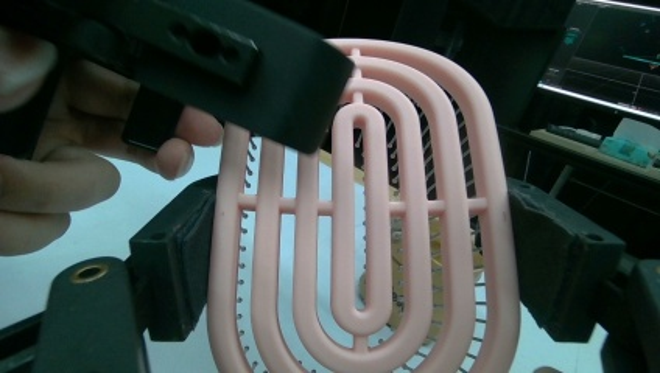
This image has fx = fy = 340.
### depth from camera for point column 402, row 66
(A) 9 cm
(B) 5 cm
(A)

### In terms of distance to the camera, which is greater: point column 624, row 90 or point column 266, row 100?
(A) point column 266, row 100
(B) point column 624, row 90
(B)

### Checking: how far is point column 519, row 230 from my camera right now?
(A) 15 cm
(B) 7 cm
(B)

### Give me the direct distance from point column 519, row 230 to point column 450, row 330.
(A) 9 cm
(B) 3 cm
(C) 5 cm
(B)

### From the camera's point of view, is point column 578, row 277 more than 10 cm away?
(A) No
(B) Yes
(A)

### What's the distance to point column 450, row 330 from the camera position?
(A) 4 cm
(B) 7 cm
(B)

### Find the distance between point column 492, row 75 and the camera.
(A) 154 cm
(B) 103 cm
(A)

### If I drew a straight line from point column 266, row 100 to point column 578, row 277, how long would it be?
(A) 7 cm
(B) 4 cm
(A)

